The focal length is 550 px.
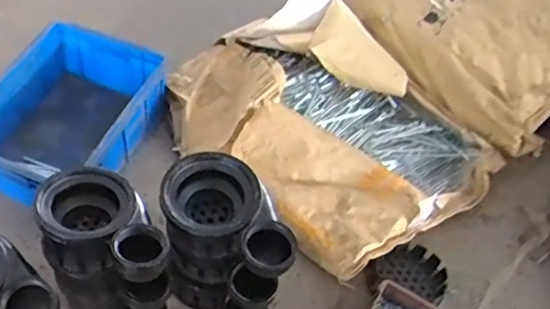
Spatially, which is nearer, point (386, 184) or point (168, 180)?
point (168, 180)

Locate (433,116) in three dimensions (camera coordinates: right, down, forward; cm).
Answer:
(31.9, -7.4, 123.8)

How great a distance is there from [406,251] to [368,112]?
12.65 inches

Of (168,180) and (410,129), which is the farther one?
(410,129)

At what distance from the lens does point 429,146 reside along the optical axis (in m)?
1.232

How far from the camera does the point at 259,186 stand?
2.669 feet

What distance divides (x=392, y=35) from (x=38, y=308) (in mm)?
919

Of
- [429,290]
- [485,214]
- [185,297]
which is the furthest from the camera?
[485,214]

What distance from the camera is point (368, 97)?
4.104 ft

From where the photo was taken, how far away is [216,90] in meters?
1.200

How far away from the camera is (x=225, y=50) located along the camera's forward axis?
4.166 ft

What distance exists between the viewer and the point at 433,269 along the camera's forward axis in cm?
105.0

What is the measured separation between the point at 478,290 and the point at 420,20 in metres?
0.552

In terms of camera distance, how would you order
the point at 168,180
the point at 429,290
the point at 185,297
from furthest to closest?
the point at 429,290 > the point at 185,297 > the point at 168,180

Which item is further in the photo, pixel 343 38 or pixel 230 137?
pixel 343 38

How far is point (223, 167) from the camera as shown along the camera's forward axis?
816 millimetres

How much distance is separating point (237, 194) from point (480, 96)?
61.7 cm

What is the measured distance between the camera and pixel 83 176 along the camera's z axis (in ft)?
2.538

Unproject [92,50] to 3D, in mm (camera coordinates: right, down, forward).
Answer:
(-396, -229, 1182)

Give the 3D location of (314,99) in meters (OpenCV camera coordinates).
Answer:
(0.077, -0.113, 1.219)

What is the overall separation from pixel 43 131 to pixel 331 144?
59.5 centimetres

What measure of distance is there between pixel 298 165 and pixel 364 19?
0.399 m

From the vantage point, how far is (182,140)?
1126mm
